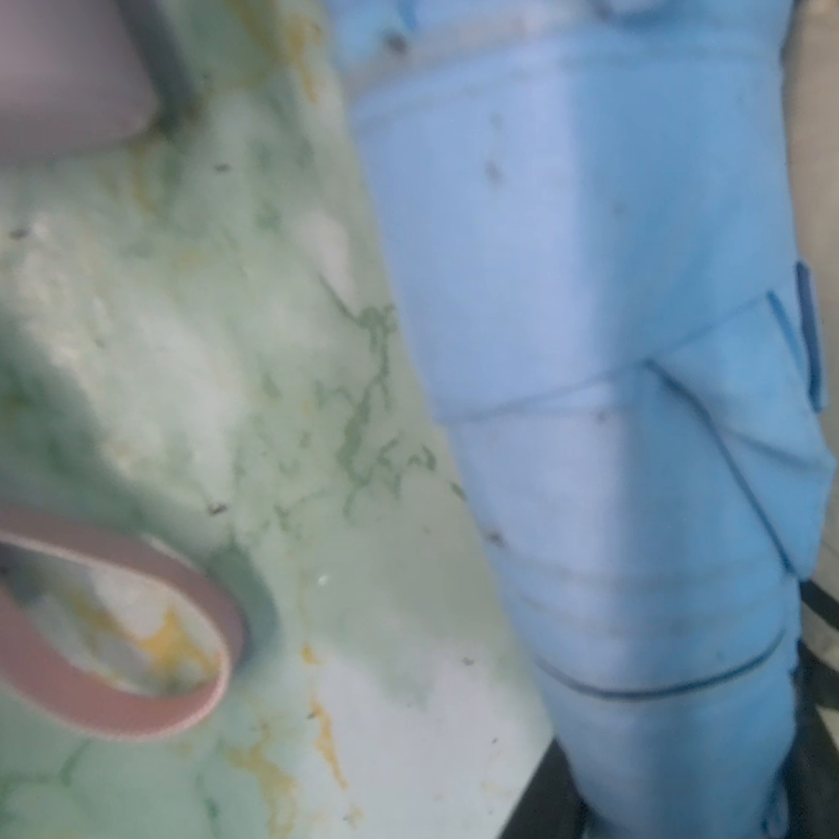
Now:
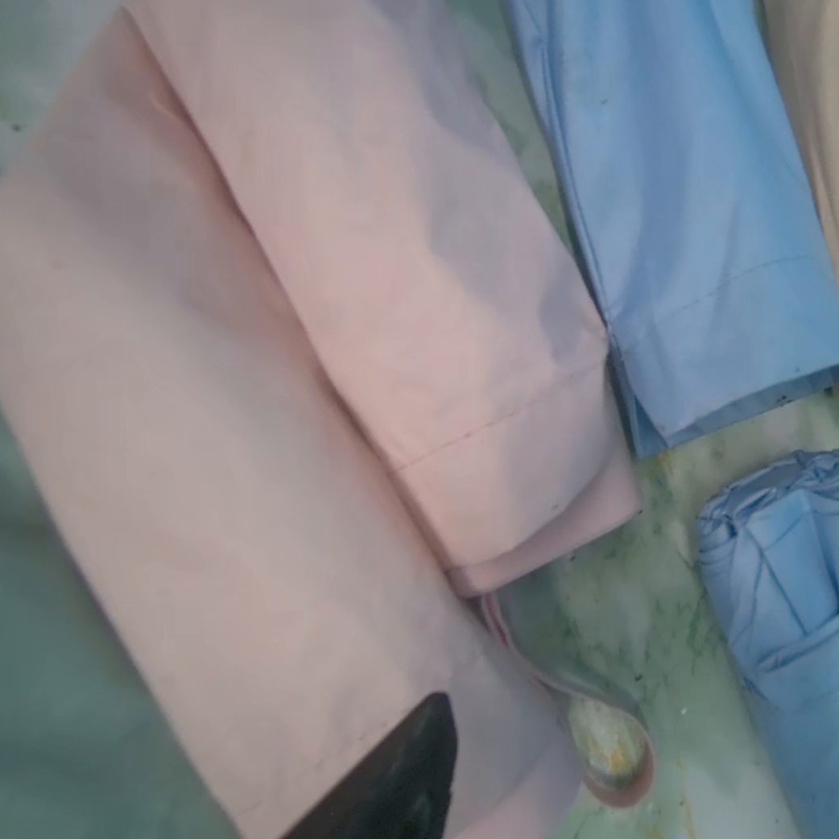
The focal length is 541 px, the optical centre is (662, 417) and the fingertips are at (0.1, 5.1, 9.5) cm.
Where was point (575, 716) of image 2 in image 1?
[44, 569]
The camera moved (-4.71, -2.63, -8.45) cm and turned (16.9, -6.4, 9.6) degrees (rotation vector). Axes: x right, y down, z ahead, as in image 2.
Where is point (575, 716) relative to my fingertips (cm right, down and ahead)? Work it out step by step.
In image 1: (44, 569)
Lens distortion: small
Corrected for the turn = (44, 569) rotated by (-16.9, 6.4, -9.6) degrees = (132, 838)
Disparity in x = 132 - 575 = -443 px
Pixels from centre = 132 - 662 = -530 px
Depth = (focal length · move right - pixels from centre · move ahead) / disparity = (541 · (-4.71) - (-530) · (-8.45)) / (-443) = (-2548.11 - 4478.5) / (-443) = -7026.61 / (-443) = 15.9 cm
Right of the camera ≈ -2.6 cm
Down from the camera ≈ 8.2 cm
From the fingertips = (right, down, depth) - fingertips = (-2.6, 8.2, 15.9) - (0.1, 5.1, 9.5) = (-2.7, 3.1, 6.4) cm
Between the fingers? no
